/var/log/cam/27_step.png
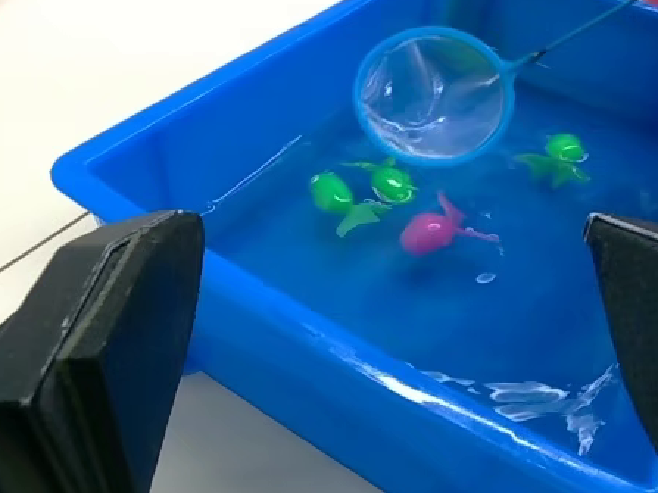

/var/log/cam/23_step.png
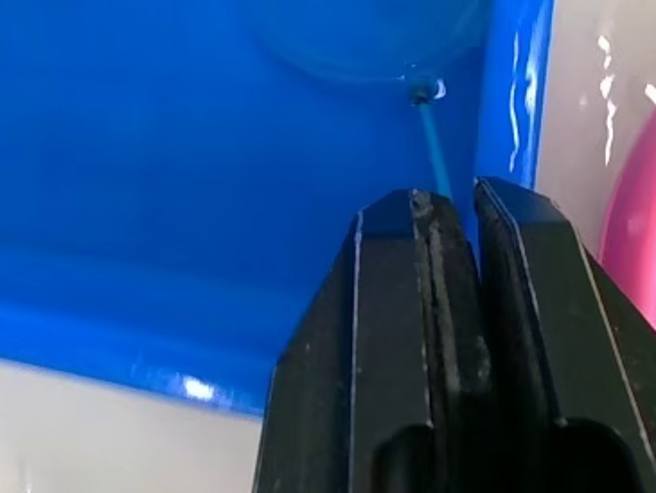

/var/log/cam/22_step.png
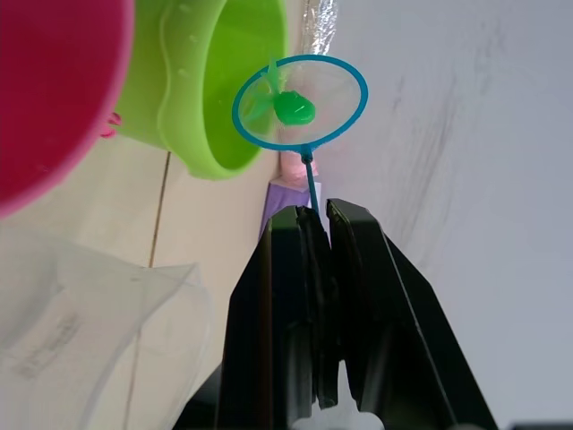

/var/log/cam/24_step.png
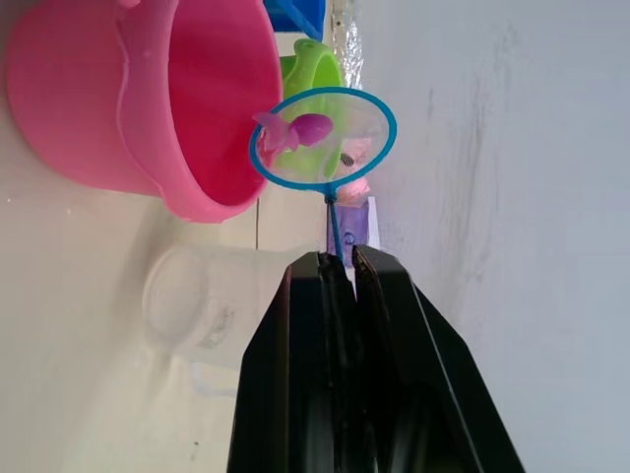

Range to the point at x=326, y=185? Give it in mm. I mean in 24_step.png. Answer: The point at x=326, y=185 has a depth from the camera of 179 millimetres.
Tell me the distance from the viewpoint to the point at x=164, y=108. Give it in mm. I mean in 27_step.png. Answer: The camera is separated from the point at x=164, y=108 by 196 millimetres.
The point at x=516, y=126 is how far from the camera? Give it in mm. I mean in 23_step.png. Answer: From where the picture was taken, the point at x=516, y=126 is about 99 millimetres away.
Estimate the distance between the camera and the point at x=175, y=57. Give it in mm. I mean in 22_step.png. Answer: In camera coordinates, the point at x=175, y=57 has a depth of 153 millimetres.
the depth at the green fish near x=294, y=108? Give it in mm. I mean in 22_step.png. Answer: As far as I can tell, the green fish near x=294, y=108 is 175 millimetres from the camera.
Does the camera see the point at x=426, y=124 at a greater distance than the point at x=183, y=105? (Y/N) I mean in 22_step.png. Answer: Y
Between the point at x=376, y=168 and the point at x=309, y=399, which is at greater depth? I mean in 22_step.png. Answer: From the camera's viewpoint, the farther of the point at x=376, y=168 and the point at x=309, y=399 is the point at x=376, y=168.
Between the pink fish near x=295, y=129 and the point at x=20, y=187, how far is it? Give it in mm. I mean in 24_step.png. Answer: The straight-line distance between the point at x=20, y=187 and the pink fish near x=295, y=129 is 117 millimetres.
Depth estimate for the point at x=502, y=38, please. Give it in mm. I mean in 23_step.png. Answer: The distance from the camera to the point at x=502, y=38 is 102 millimetres.
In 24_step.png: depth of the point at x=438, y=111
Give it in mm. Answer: The estimated depth of the point at x=438, y=111 from the camera is 691 millimetres.
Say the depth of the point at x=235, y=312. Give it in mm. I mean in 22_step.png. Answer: From the lens, the point at x=235, y=312 is about 64 millimetres away.
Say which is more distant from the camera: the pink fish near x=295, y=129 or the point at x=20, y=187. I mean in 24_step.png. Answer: Measured from the camera, the farther of the pink fish near x=295, y=129 and the point at x=20, y=187 is the pink fish near x=295, y=129.
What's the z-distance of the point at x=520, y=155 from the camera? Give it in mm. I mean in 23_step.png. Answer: The depth of the point at x=520, y=155 is 99 millimetres.
